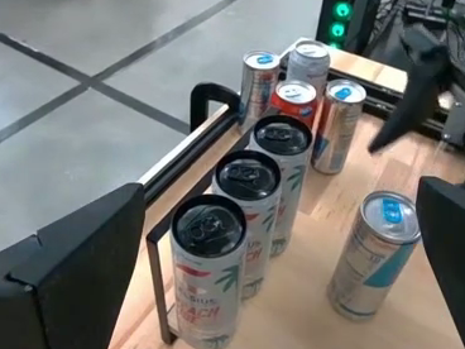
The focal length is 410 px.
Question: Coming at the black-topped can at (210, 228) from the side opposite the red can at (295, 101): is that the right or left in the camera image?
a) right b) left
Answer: b)

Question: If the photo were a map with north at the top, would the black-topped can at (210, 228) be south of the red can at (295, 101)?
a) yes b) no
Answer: a)

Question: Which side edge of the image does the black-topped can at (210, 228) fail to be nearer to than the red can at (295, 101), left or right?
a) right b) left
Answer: a)

